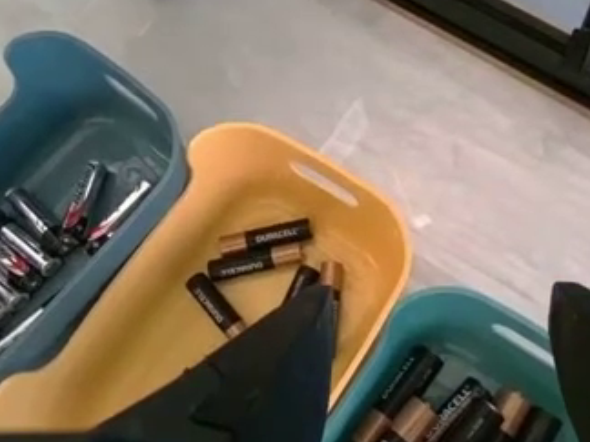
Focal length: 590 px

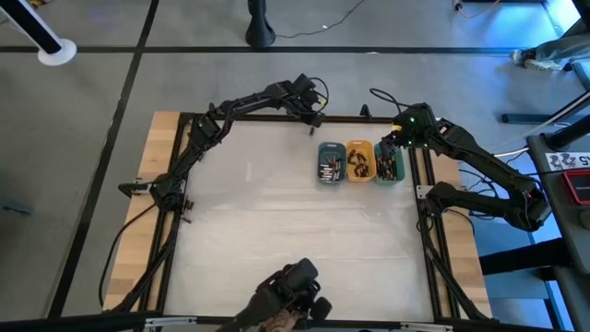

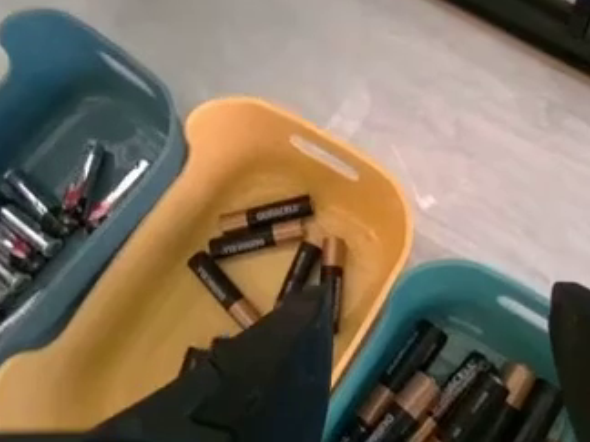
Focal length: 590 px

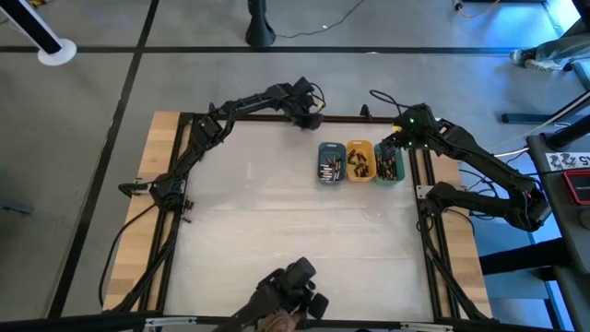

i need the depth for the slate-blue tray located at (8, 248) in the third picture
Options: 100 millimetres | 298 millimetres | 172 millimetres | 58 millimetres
298 millimetres
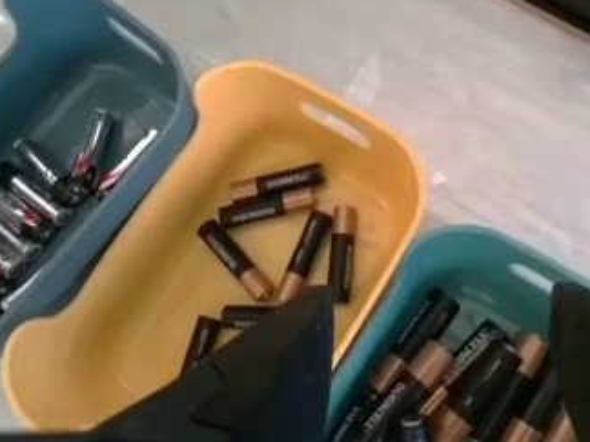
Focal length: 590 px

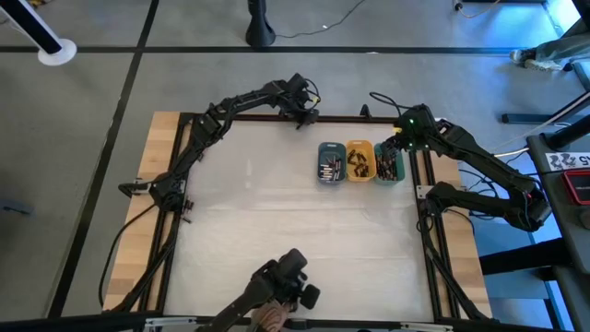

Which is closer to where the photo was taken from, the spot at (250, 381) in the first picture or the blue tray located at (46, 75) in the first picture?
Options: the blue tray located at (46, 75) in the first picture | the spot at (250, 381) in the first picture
the spot at (250, 381) in the first picture
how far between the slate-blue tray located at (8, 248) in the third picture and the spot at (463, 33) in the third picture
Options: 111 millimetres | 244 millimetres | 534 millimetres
244 millimetres
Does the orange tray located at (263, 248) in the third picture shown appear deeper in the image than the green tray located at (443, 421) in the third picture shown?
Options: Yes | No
Yes
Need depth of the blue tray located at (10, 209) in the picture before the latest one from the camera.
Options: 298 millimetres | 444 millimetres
298 millimetres
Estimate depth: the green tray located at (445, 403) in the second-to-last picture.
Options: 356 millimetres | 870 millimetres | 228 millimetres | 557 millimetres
228 millimetres
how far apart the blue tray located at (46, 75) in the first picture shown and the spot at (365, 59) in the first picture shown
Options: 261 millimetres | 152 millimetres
152 millimetres
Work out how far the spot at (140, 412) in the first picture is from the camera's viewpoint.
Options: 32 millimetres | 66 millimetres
66 millimetres
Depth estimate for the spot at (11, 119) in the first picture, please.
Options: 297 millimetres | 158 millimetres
297 millimetres
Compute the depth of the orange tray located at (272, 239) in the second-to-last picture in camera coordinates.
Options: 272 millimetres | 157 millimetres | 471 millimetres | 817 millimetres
272 millimetres
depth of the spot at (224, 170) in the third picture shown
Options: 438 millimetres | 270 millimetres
270 millimetres
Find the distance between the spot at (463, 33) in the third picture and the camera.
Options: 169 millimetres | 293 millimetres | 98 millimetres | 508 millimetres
293 millimetres
